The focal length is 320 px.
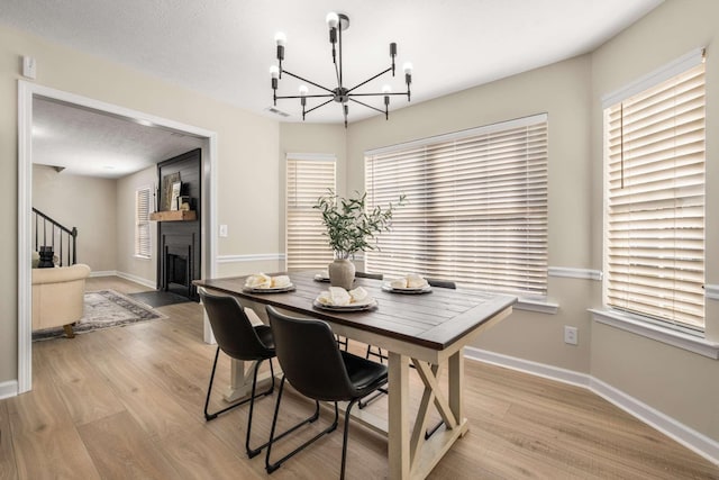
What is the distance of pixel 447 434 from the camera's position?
1813 millimetres

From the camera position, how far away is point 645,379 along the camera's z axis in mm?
2064

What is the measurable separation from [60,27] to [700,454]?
470 cm

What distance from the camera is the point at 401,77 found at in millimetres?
2883

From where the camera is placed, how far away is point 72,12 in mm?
2080

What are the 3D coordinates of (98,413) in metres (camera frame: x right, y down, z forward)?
(-1.71, 1.13, 2.11)

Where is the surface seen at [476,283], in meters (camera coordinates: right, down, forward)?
(1.11, 0.42, 3.07)

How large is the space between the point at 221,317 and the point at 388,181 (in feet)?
8.20

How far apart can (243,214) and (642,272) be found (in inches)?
141

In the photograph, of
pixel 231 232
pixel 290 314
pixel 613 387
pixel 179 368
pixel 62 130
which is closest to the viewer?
pixel 290 314

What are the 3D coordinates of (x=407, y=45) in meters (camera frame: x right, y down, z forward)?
(0.36, -1.45, 2.42)

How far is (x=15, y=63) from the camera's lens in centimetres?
226

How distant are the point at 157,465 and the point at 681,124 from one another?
135 inches

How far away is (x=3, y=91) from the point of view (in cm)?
223

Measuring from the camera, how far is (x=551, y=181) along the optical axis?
263 centimetres

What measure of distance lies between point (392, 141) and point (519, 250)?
1.79m

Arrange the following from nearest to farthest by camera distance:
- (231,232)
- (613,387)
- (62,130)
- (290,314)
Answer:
1. (290,314)
2. (613,387)
3. (231,232)
4. (62,130)

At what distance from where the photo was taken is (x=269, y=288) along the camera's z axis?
6.51 feet

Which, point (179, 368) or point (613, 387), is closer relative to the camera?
point (613, 387)

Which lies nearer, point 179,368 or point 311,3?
point 311,3

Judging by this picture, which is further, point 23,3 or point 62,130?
point 62,130

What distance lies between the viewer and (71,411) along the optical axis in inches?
83.4

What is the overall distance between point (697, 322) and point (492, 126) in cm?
198
